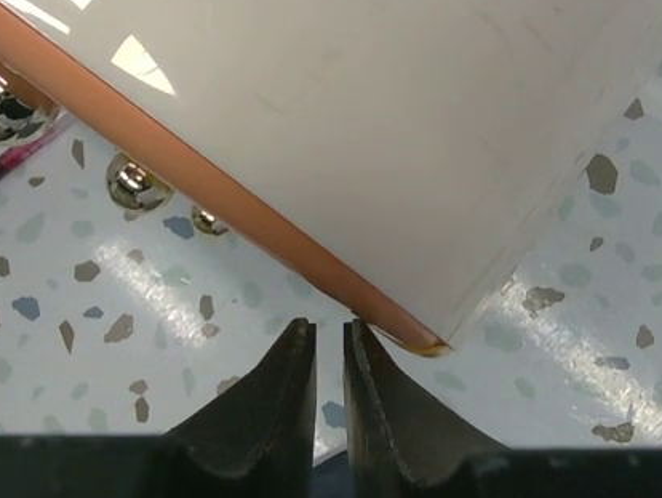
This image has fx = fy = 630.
Input: Is pixel (256, 325) in front of pixel (504, 146), as seen from the camera? (yes/no)
Output: No.
Input: Depth estimate for pixel (229, 348), please.
Output: ~34.1 centimeters.
Input: Does the camera see pixel (381, 405) at a greater distance than pixel (186, 210)? (yes/no)
Output: No.
Input: At what distance from the camera does pixel (168, 98) appear?
Output: ~10.2 centimeters.
Input: What's the camera's distance to pixel (151, 244)?
Output: ~35.5 centimeters.
